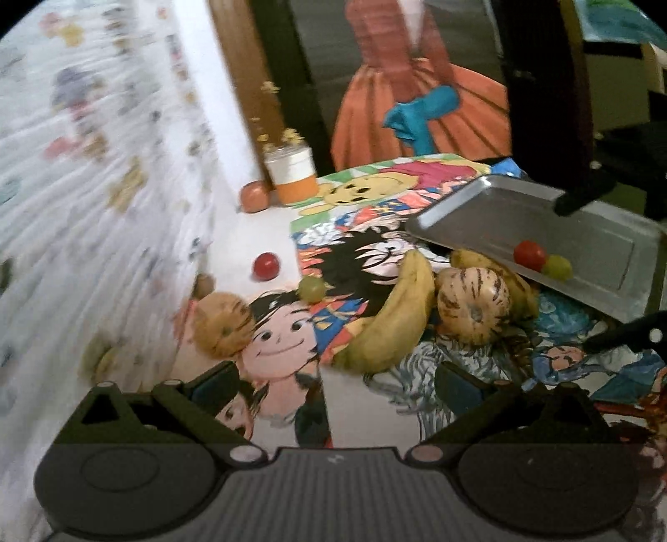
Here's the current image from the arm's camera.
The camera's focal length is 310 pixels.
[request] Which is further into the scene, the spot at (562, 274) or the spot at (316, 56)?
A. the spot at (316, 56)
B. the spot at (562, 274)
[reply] A
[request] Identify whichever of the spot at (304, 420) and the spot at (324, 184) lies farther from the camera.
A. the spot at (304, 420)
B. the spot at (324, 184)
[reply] B
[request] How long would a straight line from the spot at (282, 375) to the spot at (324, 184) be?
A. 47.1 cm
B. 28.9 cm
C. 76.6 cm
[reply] A
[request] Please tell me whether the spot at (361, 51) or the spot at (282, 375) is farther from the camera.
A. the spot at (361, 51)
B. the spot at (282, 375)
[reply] A
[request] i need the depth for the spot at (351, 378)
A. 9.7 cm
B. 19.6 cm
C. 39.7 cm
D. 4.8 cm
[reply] B
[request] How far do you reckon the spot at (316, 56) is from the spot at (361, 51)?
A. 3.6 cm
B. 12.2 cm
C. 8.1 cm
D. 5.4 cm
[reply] B
